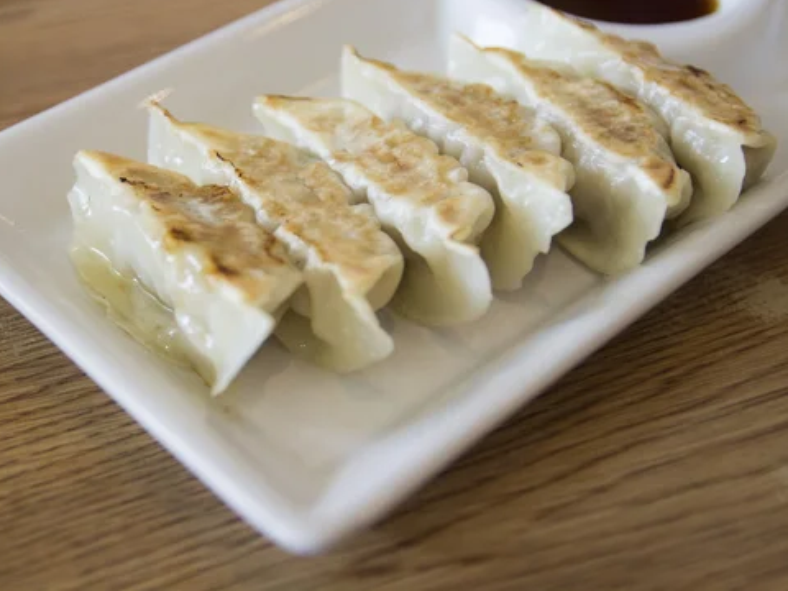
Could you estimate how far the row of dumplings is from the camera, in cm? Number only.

32.8

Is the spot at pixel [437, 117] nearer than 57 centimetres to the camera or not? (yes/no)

yes

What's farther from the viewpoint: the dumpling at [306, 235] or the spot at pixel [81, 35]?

spot at pixel [81, 35]

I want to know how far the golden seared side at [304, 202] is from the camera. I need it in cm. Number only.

32.7

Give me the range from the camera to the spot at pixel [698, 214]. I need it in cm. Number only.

34.8

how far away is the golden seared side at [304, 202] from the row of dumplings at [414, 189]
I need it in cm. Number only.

2.4

